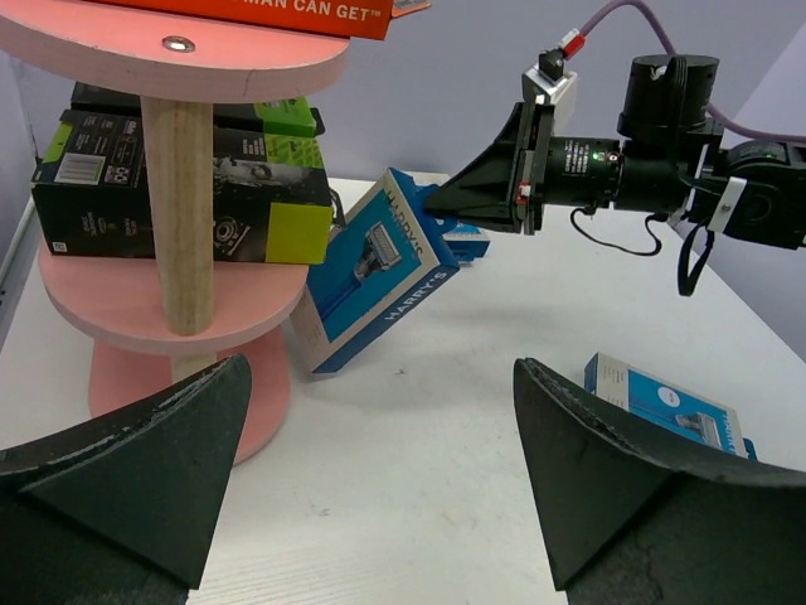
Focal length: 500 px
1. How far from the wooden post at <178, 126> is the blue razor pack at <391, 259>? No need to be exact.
It's about 25cm.
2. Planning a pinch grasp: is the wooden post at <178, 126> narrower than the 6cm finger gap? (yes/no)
yes
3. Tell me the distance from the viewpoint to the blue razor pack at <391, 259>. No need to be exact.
Estimated at 44cm.
